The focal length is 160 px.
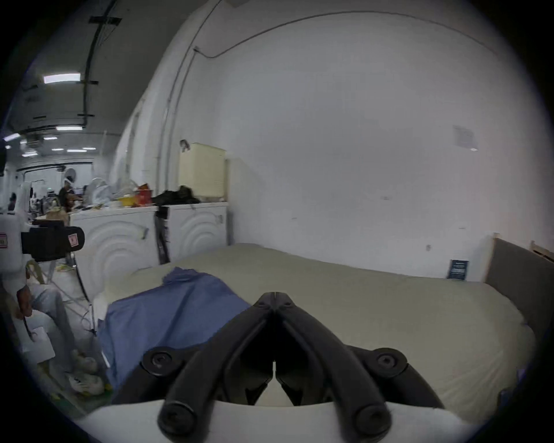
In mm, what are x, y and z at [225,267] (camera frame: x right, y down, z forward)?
(-295, 263, 891)

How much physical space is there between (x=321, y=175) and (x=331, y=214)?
0.281 m

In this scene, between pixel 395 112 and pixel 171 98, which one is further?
pixel 171 98

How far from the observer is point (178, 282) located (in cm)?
64.9

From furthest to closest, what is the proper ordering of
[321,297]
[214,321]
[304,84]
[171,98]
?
1. [171,98]
2. [304,84]
3. [321,297]
4. [214,321]

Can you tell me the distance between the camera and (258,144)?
4.354 ft

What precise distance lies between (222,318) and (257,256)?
0.655m

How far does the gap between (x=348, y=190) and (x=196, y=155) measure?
3.849 ft

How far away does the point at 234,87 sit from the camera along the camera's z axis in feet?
4.598

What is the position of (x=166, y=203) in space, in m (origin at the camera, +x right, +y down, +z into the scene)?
(-0.780, -0.127, 0.981)

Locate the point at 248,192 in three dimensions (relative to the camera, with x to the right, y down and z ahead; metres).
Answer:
(-0.250, -0.260, 1.425)

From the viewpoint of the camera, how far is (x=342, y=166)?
101.3cm

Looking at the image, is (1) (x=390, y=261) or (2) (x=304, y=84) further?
(2) (x=304, y=84)

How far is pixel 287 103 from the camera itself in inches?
45.28

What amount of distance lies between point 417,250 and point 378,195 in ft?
1.509

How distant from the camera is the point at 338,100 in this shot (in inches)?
37.42

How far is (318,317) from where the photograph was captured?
0.516 meters

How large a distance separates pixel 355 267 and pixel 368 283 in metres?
0.267

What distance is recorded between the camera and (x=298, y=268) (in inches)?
37.64

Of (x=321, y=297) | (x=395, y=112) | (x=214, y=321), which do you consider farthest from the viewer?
(x=395, y=112)

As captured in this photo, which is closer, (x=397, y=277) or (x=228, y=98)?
(x=397, y=277)

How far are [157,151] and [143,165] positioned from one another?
0.232 meters

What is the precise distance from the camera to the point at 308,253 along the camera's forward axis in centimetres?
120.0
